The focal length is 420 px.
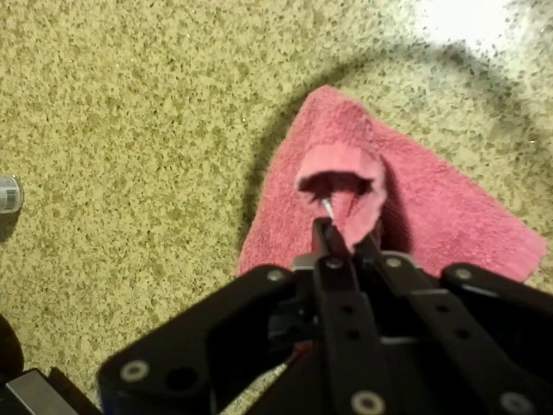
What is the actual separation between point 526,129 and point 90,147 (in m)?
0.302

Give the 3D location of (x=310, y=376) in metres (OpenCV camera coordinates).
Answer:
(0.007, 0.034, 0.086)

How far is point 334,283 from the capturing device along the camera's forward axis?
0.383 feet

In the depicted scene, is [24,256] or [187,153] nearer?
[187,153]

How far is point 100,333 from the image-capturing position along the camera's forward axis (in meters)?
0.352

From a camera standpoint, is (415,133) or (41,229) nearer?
(415,133)

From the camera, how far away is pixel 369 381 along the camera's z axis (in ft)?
0.243

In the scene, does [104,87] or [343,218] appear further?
[104,87]

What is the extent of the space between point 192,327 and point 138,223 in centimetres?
24.4

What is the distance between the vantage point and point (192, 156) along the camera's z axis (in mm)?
299

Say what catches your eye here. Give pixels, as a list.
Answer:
- towel (448,211)

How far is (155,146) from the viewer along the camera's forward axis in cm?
31.2

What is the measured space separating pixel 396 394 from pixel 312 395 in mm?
16

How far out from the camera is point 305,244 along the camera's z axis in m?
0.182

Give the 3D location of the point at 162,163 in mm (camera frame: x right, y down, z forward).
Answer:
(-85, -33, 311)

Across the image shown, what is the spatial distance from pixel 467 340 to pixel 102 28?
13.20 inches

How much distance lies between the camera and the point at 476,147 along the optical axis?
0.742 ft

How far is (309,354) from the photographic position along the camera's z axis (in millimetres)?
95
